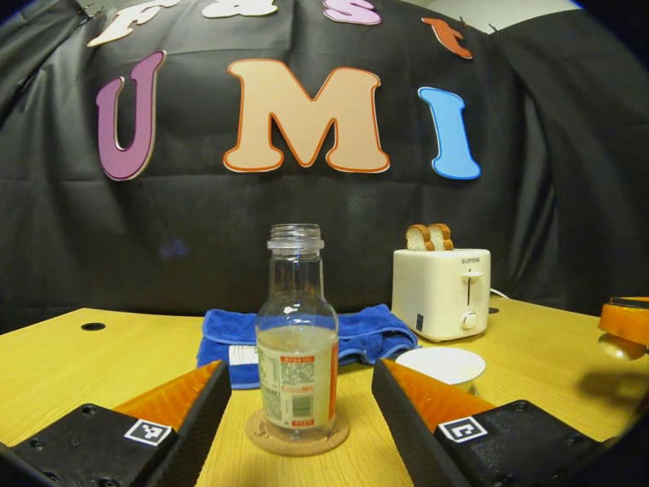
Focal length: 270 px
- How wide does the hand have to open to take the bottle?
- Around 6.1 centimeters
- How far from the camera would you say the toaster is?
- Around 38.6 centimeters
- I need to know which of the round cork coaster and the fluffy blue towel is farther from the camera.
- The fluffy blue towel
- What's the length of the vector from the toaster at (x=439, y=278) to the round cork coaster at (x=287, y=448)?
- Around 34.1 centimeters
